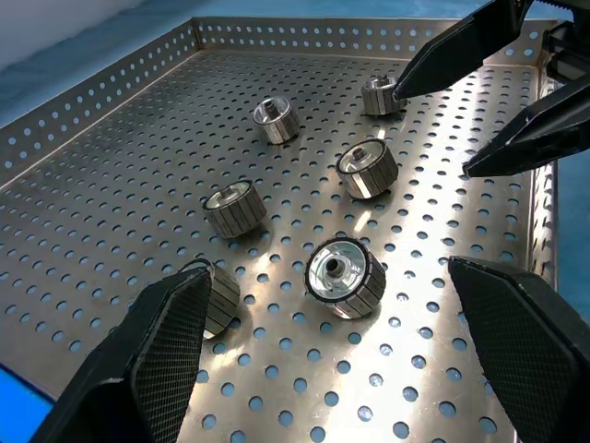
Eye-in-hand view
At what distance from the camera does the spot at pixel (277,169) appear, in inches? 10.6 inches.
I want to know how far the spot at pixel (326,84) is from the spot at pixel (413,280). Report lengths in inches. 9.2 inches.
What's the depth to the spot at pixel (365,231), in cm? 21.5 centimetres.
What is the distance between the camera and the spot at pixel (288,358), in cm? 16.8 centimetres.
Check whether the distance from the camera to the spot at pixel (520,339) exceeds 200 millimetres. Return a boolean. False
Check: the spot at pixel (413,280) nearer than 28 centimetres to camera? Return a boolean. True
